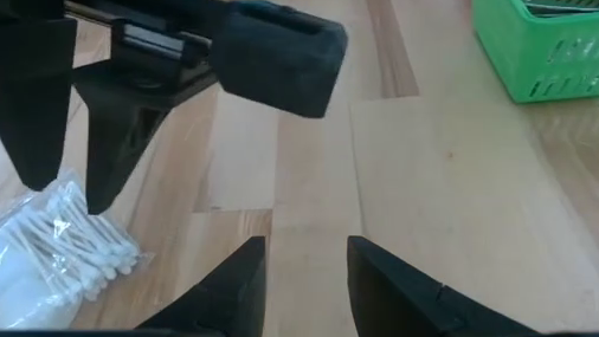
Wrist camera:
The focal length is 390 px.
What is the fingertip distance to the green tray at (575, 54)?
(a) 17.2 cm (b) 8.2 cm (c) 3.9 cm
(a) 17.2 cm
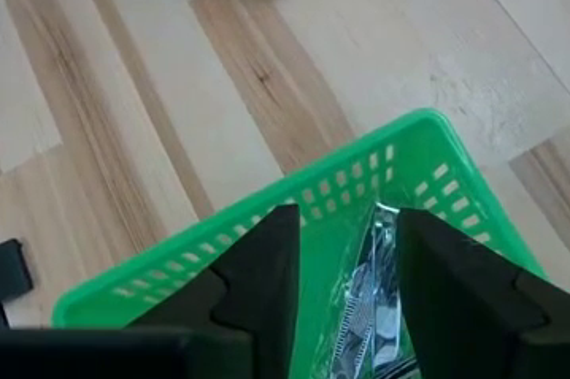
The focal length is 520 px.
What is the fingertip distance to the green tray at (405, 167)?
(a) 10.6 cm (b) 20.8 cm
(a) 10.6 cm
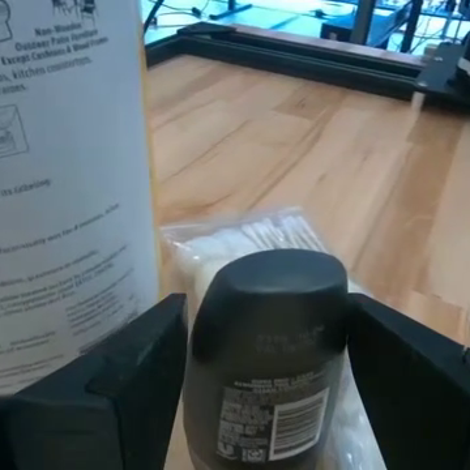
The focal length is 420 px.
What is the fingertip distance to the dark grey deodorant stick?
1.9 cm
